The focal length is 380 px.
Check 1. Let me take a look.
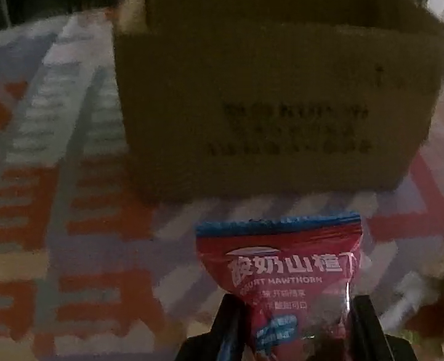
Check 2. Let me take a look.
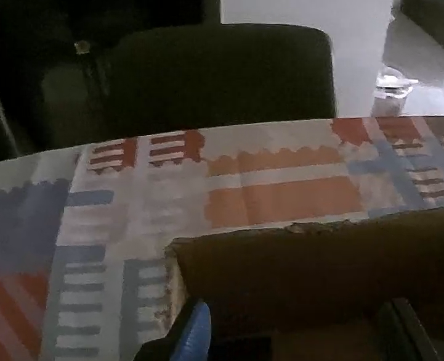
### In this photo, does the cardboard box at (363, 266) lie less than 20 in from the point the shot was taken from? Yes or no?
yes

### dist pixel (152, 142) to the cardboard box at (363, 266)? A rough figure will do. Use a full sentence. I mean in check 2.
The actual distance between pixel (152, 142) and the cardboard box at (363, 266) is close to 15 in.

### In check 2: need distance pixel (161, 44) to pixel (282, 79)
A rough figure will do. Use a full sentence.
A straight line from pixel (161, 44) to pixel (282, 79) would be 8 in long.

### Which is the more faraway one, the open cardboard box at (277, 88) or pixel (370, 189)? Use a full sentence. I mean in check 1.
Of the open cardboard box at (277, 88) and pixel (370, 189), the one farther from the camera is pixel (370, 189).

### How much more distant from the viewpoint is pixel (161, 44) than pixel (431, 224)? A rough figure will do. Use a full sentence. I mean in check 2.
Subtracting the depth of pixel (431, 224) from that of pixel (161, 44) gives 14 in.

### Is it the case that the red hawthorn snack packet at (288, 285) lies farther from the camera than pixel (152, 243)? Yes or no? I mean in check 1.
no

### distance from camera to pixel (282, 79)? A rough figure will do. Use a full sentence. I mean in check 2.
From where the picture was taken, pixel (282, 79) is about 23 in away.

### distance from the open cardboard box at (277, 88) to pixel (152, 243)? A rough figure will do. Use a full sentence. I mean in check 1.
The segment joining the open cardboard box at (277, 88) and pixel (152, 243) has a length of 6 in.

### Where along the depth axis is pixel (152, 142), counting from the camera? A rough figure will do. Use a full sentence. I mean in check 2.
Relative to the camera, pixel (152, 142) sits at a depth of 21 in.

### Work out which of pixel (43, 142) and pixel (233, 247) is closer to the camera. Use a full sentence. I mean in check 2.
In the comparison between pixel (43, 142) and pixel (233, 247), the closer to the camera is pixel (233, 247).

